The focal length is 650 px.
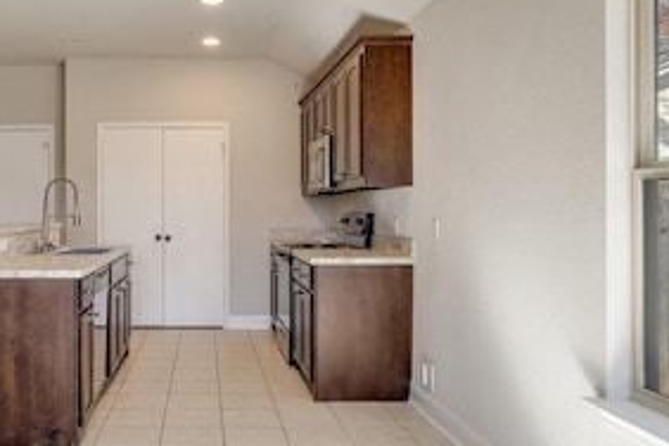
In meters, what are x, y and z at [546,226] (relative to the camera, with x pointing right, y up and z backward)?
(0.76, -0.01, -2.71)

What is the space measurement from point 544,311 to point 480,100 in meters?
1.07

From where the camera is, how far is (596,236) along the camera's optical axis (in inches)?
94.2

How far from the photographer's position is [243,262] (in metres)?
6.32

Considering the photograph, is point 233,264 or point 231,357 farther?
point 233,264

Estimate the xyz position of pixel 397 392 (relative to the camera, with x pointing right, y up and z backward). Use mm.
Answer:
(337, -1043, -4224)

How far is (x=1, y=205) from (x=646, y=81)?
569cm

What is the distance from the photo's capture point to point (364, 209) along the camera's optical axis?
558cm

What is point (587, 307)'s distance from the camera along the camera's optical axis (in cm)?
246

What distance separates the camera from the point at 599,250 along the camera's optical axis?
7.82 ft

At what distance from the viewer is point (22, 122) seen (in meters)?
6.06

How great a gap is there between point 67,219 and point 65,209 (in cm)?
41

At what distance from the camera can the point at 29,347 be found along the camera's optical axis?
2.92m

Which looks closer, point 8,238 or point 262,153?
point 8,238

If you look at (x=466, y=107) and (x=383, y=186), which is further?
(x=383, y=186)

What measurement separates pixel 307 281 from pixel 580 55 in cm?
236

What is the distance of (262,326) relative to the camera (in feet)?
20.9

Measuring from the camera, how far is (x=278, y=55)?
6.09m

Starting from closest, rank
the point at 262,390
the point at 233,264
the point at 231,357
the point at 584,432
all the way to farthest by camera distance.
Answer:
1. the point at 584,432
2. the point at 262,390
3. the point at 231,357
4. the point at 233,264

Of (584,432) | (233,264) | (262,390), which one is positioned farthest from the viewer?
(233,264)

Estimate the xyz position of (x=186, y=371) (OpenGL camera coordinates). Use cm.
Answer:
(-110, -108, -463)

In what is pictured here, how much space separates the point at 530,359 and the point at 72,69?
4.89 meters

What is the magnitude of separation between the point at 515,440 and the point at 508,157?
46.2 inches
